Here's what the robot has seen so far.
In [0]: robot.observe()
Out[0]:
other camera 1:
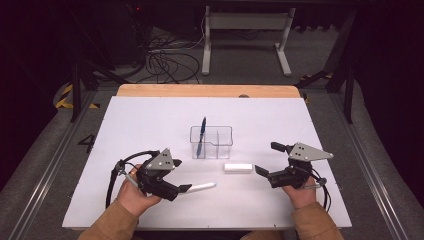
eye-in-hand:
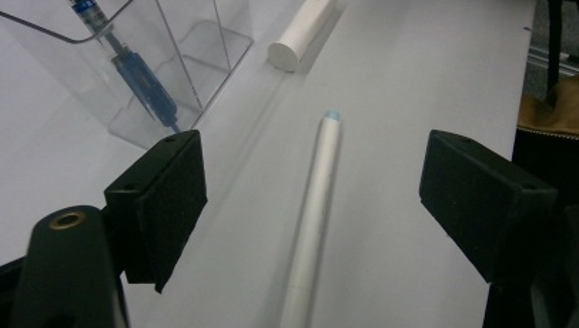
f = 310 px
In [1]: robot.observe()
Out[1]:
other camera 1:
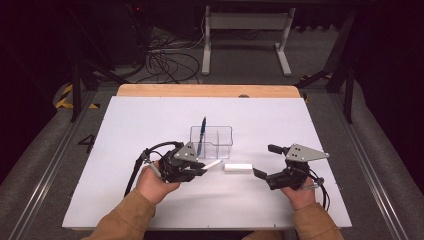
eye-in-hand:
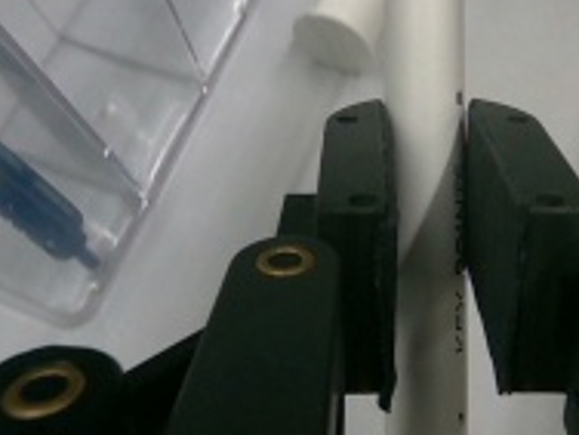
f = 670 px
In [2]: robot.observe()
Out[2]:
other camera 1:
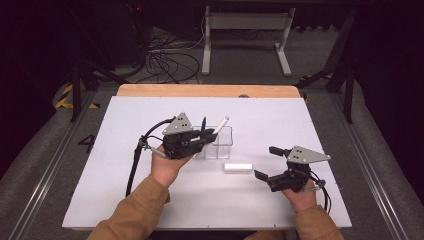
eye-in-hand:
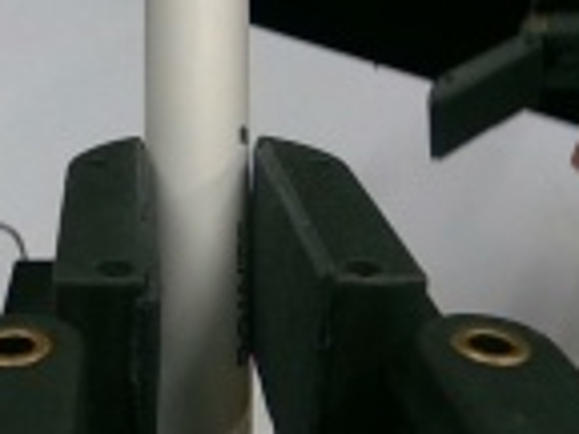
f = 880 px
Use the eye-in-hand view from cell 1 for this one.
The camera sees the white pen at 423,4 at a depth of 92 mm.
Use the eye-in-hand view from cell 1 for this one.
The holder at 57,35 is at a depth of 145 mm.
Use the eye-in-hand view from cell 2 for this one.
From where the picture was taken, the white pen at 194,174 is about 97 mm away.
